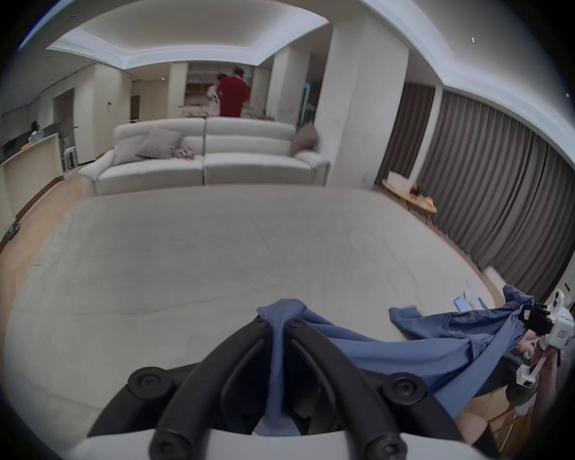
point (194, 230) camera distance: 506 mm
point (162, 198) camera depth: 622 mm
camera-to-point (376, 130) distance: 1806 mm
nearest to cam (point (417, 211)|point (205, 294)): point (205, 294)
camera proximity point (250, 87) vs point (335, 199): point (335, 199)
